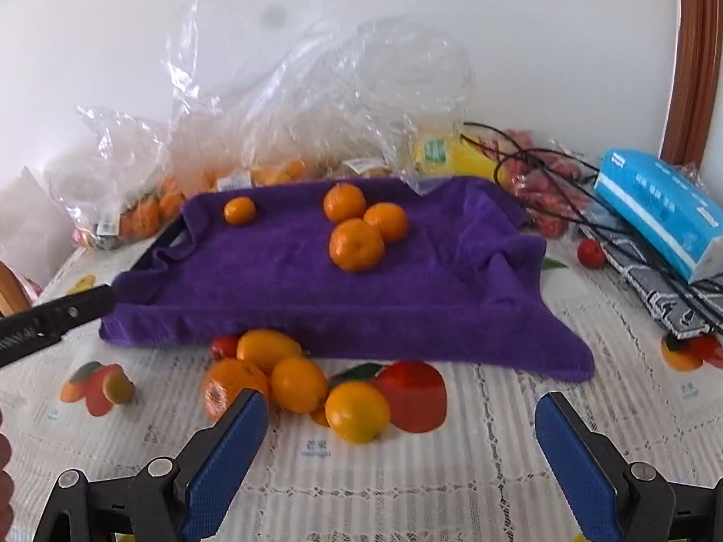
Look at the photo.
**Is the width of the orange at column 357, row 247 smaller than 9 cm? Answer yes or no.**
Yes

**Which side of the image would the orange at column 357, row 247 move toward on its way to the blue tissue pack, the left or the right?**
Right

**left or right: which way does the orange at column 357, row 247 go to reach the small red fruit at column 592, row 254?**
Right

